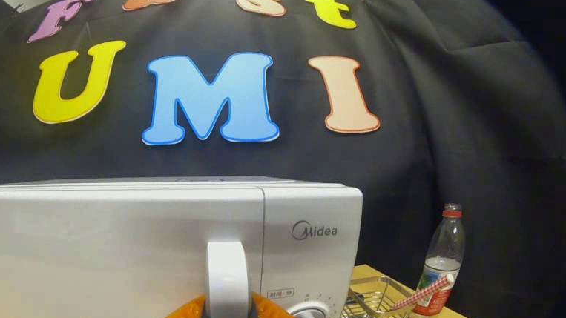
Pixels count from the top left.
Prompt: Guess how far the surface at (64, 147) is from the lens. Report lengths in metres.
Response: 0.433 metres

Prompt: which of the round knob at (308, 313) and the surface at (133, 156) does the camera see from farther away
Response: the surface at (133, 156)

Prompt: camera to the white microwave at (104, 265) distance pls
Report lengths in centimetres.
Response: 9.9 centimetres

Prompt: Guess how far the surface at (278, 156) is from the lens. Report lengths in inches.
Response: 22.3 inches

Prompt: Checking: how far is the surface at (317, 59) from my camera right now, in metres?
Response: 0.665 metres

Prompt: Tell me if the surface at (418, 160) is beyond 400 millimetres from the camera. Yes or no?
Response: yes

